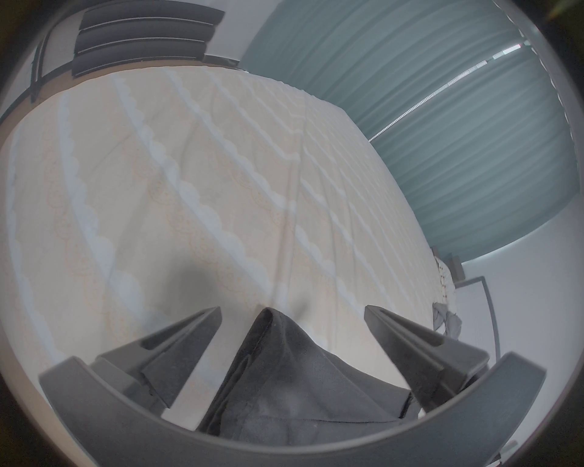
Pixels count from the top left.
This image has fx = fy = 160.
distance from point column 226, row 351 to point column 256, row 162?
A) 1250 millimetres
B) 358 millimetres
C) 191 millimetres
D) 668 millimetres
=> C)
How far from point column 318, row 128 is point column 391, row 202?
A) 198 millimetres
B) 860 millimetres
C) 413 millimetres
=> C)
What distance is point column 248, row 156 from the camera at?
A) 249 millimetres
B) 175 millimetres
=> B)
How far is it from point column 248, row 156 over to point column 351, row 215?
A) 137 millimetres
B) 68 millimetres
C) 96 millimetres
D) 196 millimetres
=> D)
Quick one: depth of point column 351, row 215?
A) 471 millimetres
B) 272 millimetres
C) 817 millimetres
D) 1417 millimetres
=> B)
Out of point column 318, row 128 and point column 226, row 351, which one is the farther away?
A) point column 318, row 128
B) point column 226, row 351
=> A)
depth from camera for point column 391, row 202
A) 4177 millimetres
B) 2138 millimetres
C) 1094 millimetres
D) 560 millimetres
=> D)
Say whether point column 153, row 234 sits closer to the lens than point column 256, row 162 does.
A) Yes
B) No
=> A)
